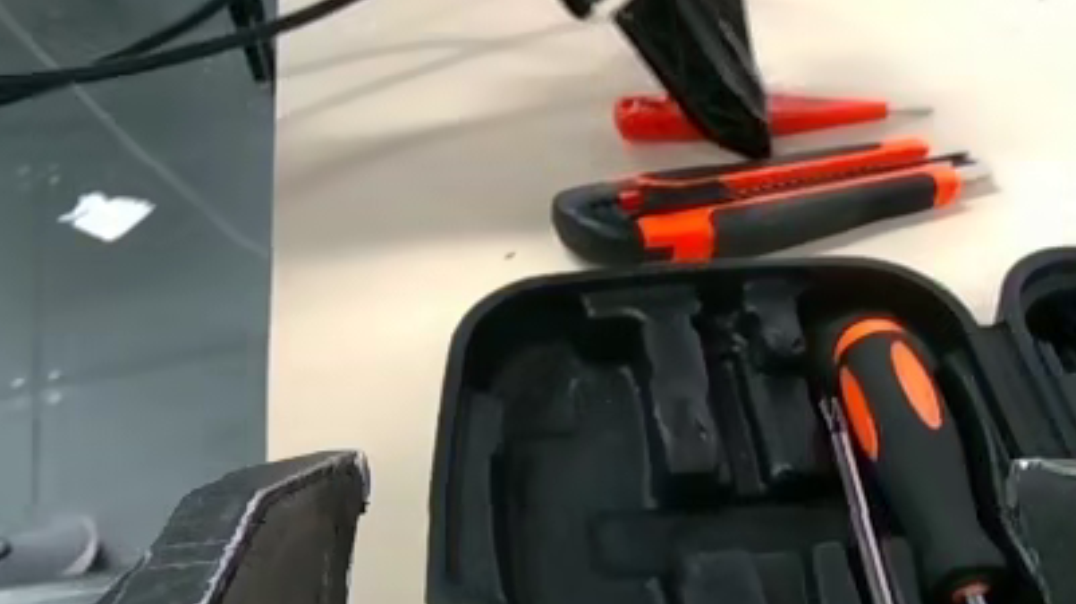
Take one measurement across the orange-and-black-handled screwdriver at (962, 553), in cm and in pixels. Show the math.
Actual size ~ 1.8 cm
Opposite edges: (918, 570), (993, 543)
Size in the image = sqrt((993 - 918)**2 + (570 - 543)**2) = 80 px
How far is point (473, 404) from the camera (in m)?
0.262
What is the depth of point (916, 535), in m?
0.247
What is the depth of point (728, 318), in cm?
29.6
